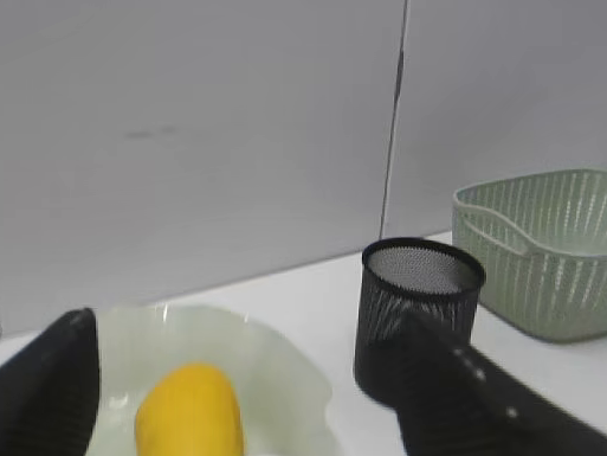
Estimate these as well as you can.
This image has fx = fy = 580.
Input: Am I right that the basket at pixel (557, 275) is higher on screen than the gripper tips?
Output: Yes.
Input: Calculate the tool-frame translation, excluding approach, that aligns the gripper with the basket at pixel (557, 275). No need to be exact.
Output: It's 24 centimetres right and 14 centimetres down.
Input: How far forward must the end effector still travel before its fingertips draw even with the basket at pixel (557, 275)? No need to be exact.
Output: The basket at pixel (557, 275) is 30 centimetres ahead.
